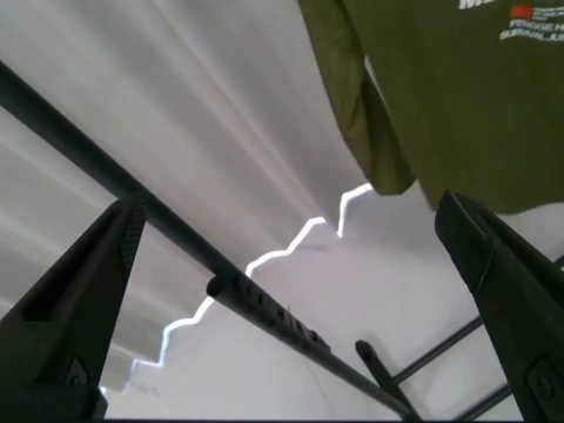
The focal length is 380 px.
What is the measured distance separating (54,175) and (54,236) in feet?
0.624

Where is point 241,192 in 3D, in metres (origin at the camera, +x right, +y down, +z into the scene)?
(-0.124, -0.058, 1.149)

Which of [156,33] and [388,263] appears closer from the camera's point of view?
[156,33]

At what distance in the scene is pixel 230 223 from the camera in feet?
3.956

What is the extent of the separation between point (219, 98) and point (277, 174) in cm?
31.0

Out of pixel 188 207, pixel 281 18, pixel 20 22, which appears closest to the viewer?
pixel 20 22

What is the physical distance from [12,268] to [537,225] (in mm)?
1374

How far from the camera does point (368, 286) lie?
113.1cm

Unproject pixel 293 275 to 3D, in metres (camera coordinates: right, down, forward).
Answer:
(0.036, 0.216, 1.285)

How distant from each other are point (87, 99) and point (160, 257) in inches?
20.13

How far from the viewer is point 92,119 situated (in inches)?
33.41

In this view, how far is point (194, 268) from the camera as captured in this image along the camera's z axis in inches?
47.46

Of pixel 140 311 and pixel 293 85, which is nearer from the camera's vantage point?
pixel 293 85

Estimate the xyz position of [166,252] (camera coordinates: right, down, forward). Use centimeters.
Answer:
(-34.7, 12.2, 112.1)

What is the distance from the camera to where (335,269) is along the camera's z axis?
3.998 feet

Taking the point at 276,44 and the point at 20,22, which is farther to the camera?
the point at 276,44

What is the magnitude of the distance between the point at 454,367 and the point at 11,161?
112.7 centimetres

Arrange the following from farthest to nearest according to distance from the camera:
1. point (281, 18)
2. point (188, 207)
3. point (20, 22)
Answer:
point (188, 207) > point (281, 18) > point (20, 22)

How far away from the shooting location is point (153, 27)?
2.609 feet

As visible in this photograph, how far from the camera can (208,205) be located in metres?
1.129

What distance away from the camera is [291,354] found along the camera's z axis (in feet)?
3.702

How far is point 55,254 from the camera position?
1002mm

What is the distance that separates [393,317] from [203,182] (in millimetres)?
641
